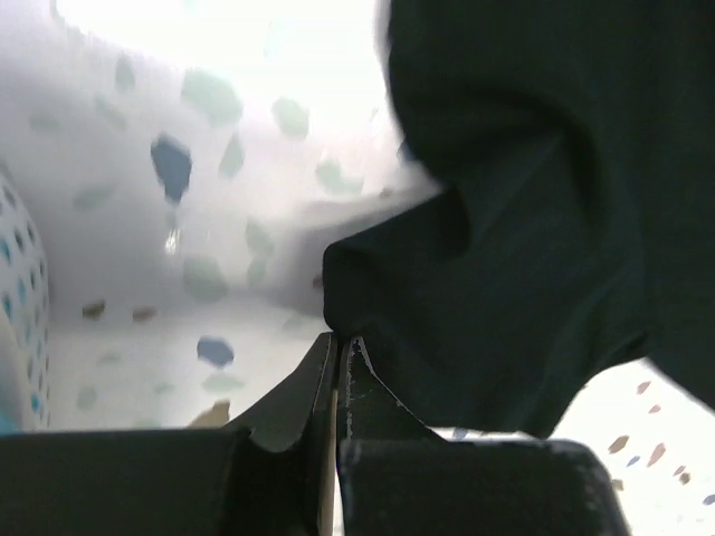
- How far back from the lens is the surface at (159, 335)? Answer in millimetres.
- Maybe 167 millimetres.
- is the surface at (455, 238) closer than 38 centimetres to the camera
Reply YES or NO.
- YES
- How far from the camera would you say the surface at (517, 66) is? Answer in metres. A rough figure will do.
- Maybe 0.16 metres.
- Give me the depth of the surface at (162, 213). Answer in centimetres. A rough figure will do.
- It's roughly 15 centimetres from the lens.
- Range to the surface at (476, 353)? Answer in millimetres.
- 205 millimetres.
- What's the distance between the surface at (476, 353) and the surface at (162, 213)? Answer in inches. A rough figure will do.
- 6 inches
